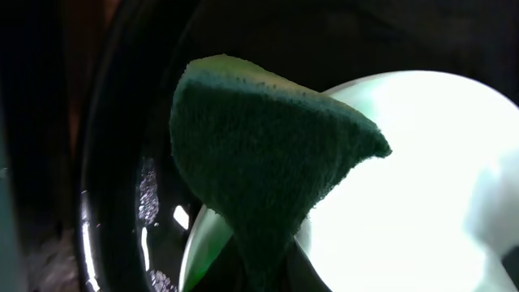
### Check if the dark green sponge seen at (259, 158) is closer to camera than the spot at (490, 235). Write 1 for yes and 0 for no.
1

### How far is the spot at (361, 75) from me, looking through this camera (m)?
0.112 meters

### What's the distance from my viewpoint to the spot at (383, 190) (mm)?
127 millimeters

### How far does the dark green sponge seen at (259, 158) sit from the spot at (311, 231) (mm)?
67 millimeters

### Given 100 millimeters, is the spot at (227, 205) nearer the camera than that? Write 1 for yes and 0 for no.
1

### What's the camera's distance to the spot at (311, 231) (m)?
0.124 meters

